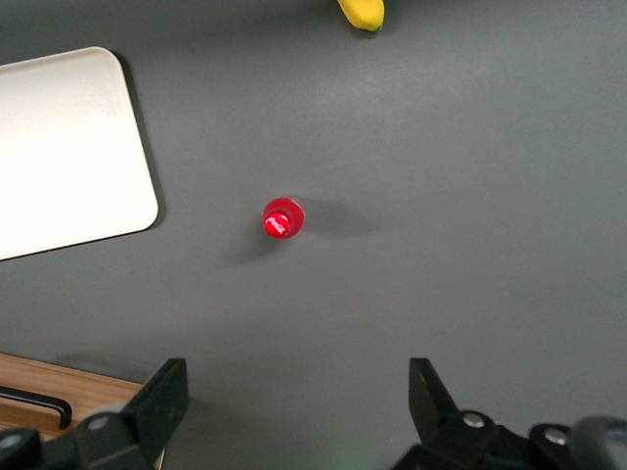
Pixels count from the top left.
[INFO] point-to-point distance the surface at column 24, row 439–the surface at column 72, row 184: 57.8cm
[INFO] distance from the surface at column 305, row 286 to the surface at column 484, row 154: 35.0cm
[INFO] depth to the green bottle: Can't see any green bottle
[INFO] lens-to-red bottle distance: 42.2cm
